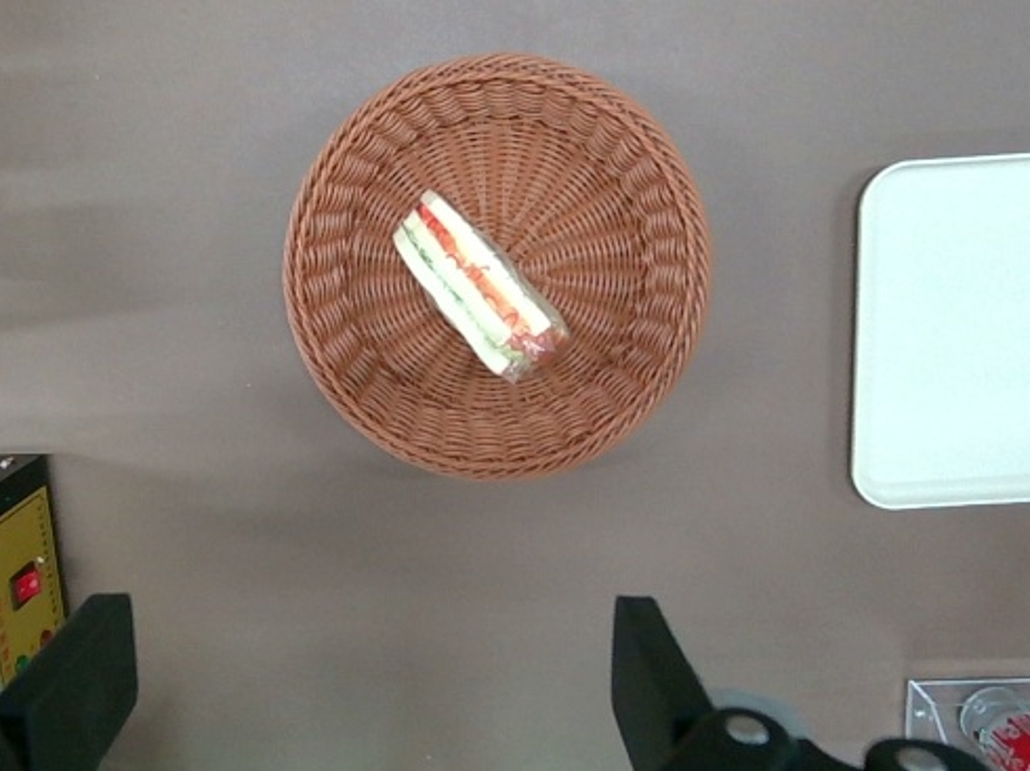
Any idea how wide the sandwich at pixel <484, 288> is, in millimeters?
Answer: 53 mm
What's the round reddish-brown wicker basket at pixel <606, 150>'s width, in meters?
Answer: 0.29 m
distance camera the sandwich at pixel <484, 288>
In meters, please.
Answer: 0.52 m
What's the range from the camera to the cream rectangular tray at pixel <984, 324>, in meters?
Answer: 0.61 m
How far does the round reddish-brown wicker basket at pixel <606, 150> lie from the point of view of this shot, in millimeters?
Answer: 571 mm
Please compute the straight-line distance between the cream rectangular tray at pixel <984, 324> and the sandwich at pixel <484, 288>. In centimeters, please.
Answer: 39 cm
